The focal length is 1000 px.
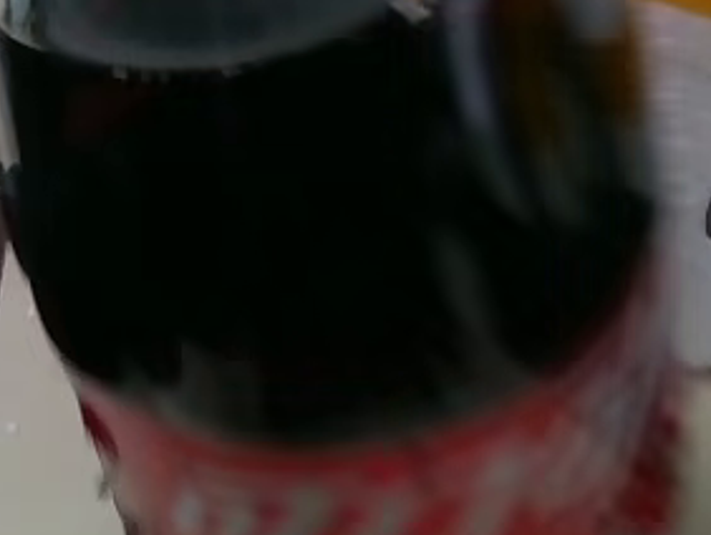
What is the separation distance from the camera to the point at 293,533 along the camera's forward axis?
7.4 centimetres

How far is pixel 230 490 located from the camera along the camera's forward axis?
74 millimetres

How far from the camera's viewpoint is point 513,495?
78 mm

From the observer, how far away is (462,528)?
76 millimetres
